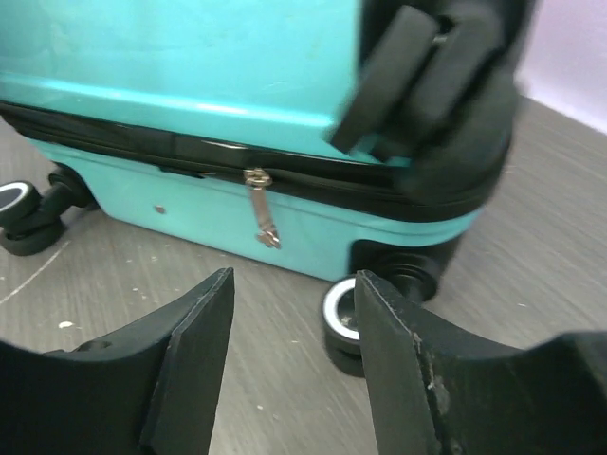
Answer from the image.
**Which side edge, right or left, could the black wheel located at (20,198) reach with the shorter sideways trip?**
Left.

**Hooking the black wheel and towing it leftward across the picture would take it which way, toward the centre or away from the centre?**
Away from the centre.

